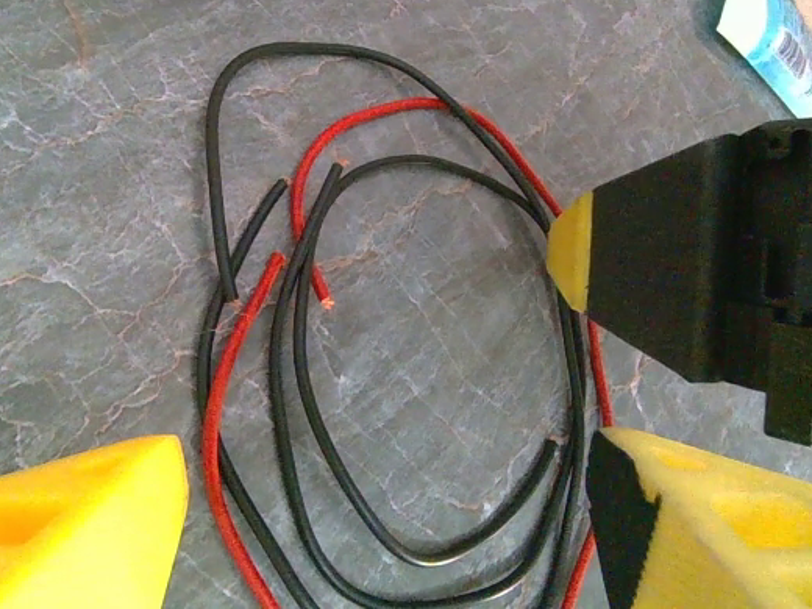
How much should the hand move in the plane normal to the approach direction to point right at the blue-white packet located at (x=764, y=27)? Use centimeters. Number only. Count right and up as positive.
(21.4, 2.8)
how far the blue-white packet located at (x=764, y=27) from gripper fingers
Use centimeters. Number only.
36.6
